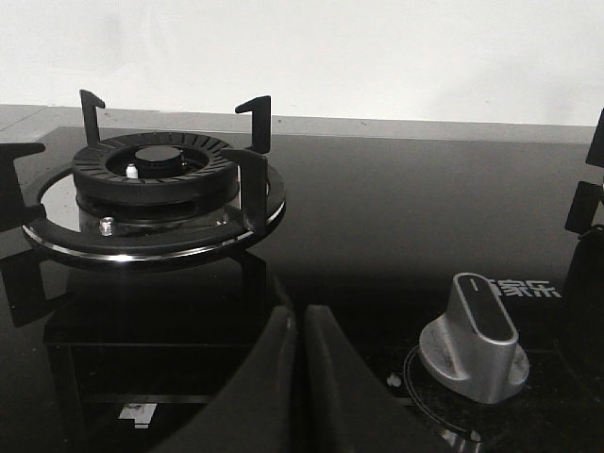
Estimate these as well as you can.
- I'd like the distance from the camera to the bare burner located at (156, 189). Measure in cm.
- The camera is 28.1 cm from the bare burner located at (156, 189).
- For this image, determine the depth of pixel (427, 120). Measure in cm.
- 59.1 cm from the camera.
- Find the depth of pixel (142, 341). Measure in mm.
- 208 mm from the camera.
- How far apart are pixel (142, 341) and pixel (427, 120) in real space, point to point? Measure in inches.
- That's roughly 18.8 in.
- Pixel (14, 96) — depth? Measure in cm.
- Its depth is about 56.5 cm.
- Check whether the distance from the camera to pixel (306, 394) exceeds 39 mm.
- yes
